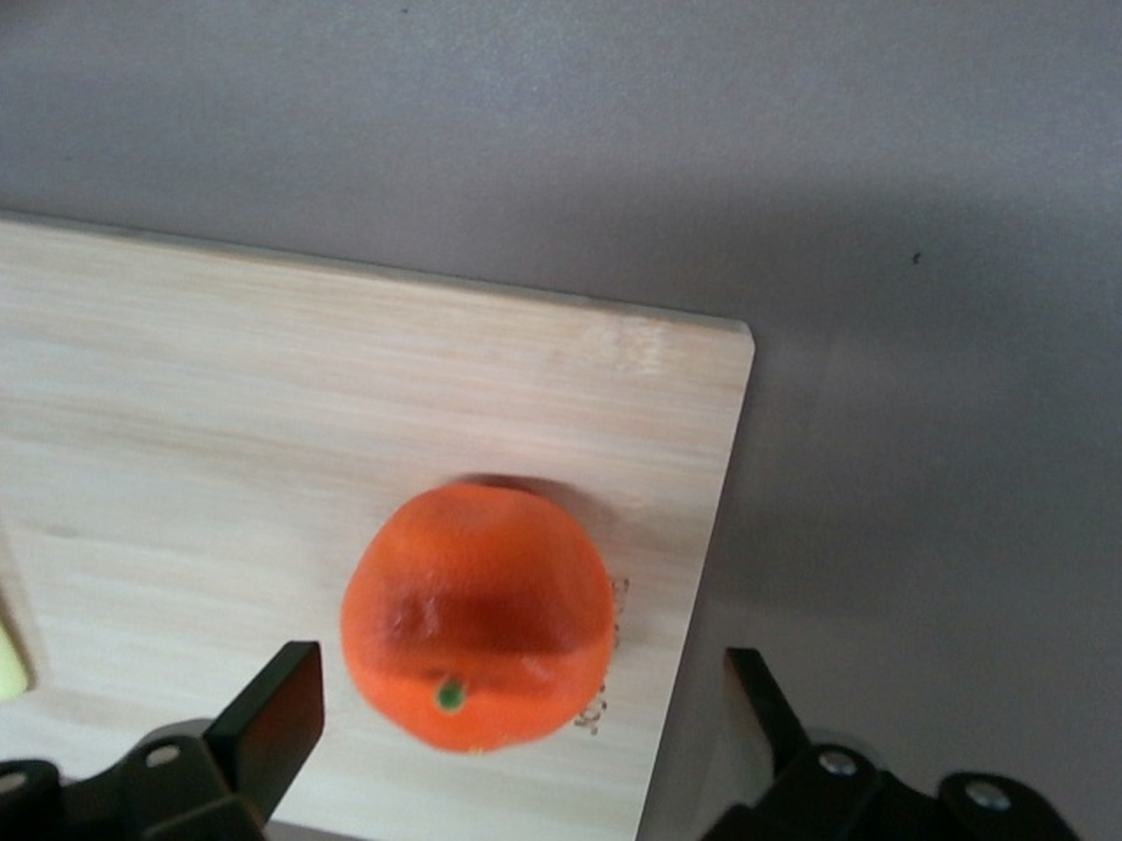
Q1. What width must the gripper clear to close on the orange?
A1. 0.072 metres.

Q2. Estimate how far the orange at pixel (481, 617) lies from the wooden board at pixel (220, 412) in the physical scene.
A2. 0.113 metres.

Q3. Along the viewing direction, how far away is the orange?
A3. 0.165 metres.

